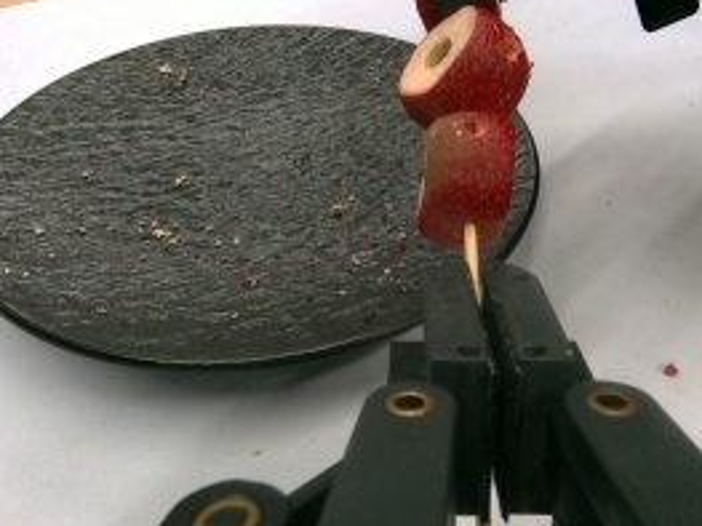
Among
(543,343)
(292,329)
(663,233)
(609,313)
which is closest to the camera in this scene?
(543,343)

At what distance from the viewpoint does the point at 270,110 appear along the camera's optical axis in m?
0.270

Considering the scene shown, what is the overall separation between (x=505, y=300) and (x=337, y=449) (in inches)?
3.50

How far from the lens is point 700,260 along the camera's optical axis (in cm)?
20.6

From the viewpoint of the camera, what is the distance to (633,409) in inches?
2.56

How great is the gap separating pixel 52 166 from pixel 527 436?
0.214 metres

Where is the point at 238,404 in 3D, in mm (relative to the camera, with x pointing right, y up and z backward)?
(-32, -42, -173)

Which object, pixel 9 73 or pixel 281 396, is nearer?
pixel 281 396

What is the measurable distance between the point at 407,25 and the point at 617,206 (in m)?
0.191

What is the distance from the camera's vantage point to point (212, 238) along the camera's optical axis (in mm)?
211

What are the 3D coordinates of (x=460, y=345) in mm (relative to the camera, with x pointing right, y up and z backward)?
(15, -12, -80)

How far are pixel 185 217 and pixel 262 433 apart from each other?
0.090m

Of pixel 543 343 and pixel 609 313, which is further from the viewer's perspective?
pixel 609 313

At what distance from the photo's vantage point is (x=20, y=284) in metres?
0.182

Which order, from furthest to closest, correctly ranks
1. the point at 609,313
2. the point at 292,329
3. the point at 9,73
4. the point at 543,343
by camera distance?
1. the point at 9,73
2. the point at 609,313
3. the point at 292,329
4. the point at 543,343

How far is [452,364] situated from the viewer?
0.252 ft

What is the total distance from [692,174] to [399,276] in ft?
0.509

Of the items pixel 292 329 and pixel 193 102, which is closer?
pixel 292 329

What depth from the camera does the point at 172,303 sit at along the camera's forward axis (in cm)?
18.3

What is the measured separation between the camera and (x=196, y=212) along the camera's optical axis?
0.727 feet

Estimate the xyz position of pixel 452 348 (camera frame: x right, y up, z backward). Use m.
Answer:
(0.014, -0.012, -0.080)

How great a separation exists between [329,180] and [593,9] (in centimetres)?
25.9

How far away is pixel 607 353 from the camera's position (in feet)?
0.587
